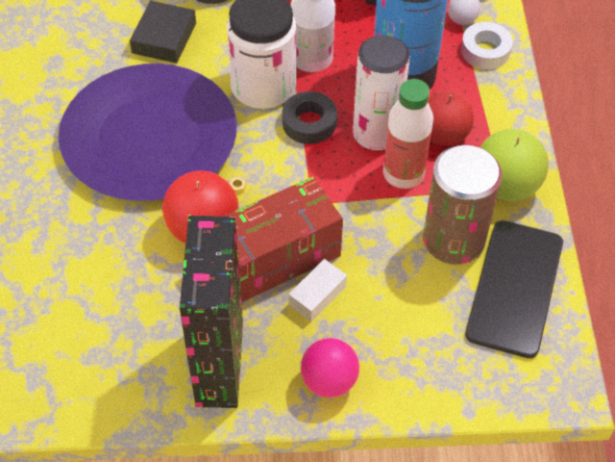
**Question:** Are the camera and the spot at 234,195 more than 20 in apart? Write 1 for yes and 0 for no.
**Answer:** 1

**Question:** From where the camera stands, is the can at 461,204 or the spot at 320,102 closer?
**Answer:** The can at 461,204.

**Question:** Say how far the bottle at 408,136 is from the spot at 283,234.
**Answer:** 6.6 in.

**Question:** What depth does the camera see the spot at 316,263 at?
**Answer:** 45.7 in.

